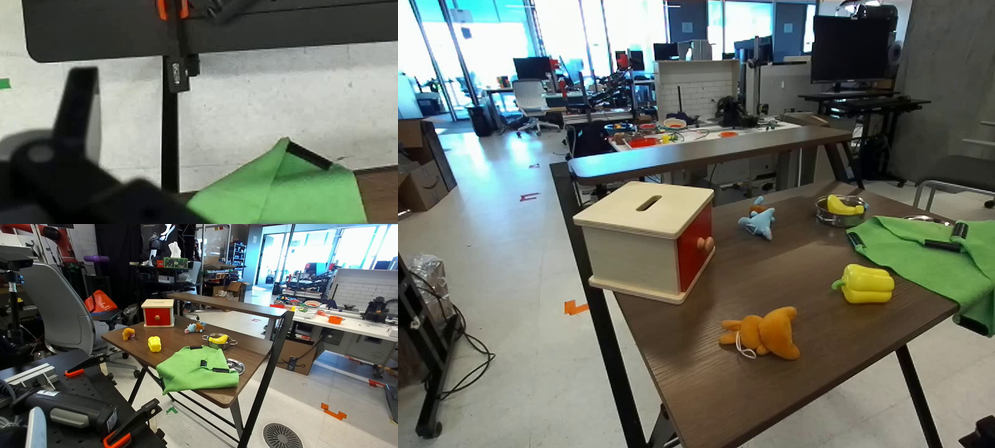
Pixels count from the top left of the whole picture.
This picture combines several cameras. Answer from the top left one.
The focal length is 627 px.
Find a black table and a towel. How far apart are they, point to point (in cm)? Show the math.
Black table: at (98, 18), depth ≈ 65.5 cm
Towel: at (302, 192), depth ≈ 62.4 cm
Difference in the image plane ≈ 27.0 cm
Depth difference = 65.5 − 62.4 = 3.1 cm
Distance = √(difference in the image plane² + depth difference²) = √(27.0² + 3.1²) = 27.2 cm
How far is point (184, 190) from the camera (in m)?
1.39
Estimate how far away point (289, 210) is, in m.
0.63
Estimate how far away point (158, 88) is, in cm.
139.5
